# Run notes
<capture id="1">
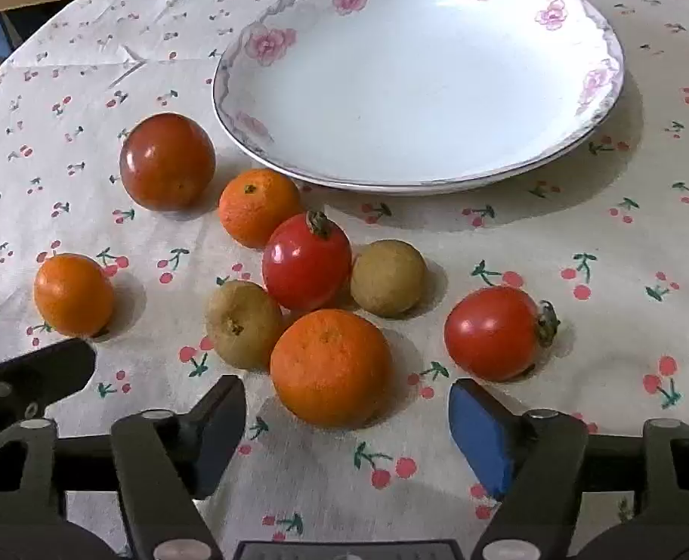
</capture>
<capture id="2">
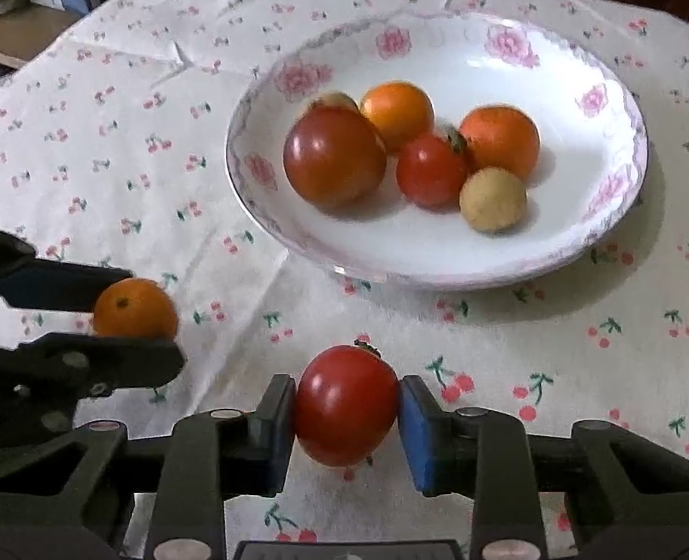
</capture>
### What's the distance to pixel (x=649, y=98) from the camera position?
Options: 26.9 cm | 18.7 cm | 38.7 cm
26.9 cm

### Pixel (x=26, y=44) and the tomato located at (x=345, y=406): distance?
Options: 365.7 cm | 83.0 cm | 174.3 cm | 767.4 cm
83.0 cm

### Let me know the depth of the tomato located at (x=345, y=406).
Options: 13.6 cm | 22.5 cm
13.6 cm

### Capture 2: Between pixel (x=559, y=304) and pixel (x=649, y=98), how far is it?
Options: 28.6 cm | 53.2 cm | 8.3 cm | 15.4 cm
15.4 cm

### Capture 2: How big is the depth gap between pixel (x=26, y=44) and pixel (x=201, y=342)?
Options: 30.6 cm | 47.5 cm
47.5 cm

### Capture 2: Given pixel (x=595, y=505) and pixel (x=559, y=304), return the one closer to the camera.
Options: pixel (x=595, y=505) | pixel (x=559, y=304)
pixel (x=595, y=505)

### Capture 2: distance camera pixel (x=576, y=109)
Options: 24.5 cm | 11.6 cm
24.5 cm

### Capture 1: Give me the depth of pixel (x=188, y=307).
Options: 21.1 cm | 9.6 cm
21.1 cm

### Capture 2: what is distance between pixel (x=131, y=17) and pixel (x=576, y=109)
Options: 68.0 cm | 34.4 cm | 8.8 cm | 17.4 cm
34.4 cm

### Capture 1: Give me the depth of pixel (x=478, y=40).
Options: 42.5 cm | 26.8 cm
26.8 cm

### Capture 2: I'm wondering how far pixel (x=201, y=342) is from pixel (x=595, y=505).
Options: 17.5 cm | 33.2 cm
17.5 cm

